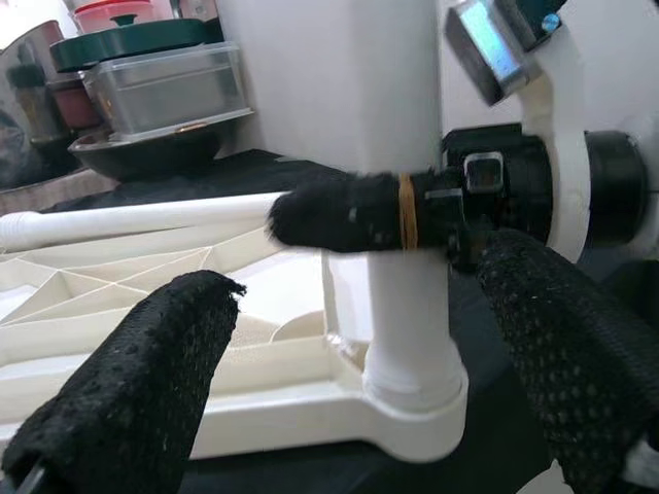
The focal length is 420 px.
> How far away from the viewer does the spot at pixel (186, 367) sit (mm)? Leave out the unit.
74
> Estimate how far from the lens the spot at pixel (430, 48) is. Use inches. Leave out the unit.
5.3
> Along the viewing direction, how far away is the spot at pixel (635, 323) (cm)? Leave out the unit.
6.2
